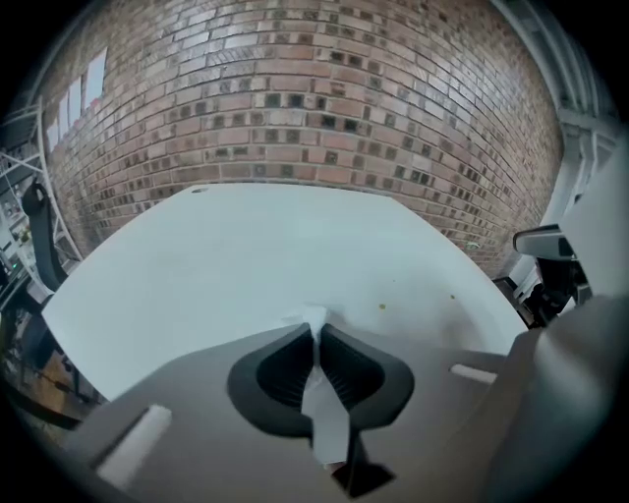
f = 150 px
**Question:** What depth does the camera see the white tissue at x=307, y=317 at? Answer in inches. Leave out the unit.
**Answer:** 4.8

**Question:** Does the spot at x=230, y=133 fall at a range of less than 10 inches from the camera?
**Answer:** No.

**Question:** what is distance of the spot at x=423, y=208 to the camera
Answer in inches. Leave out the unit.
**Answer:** 23.9

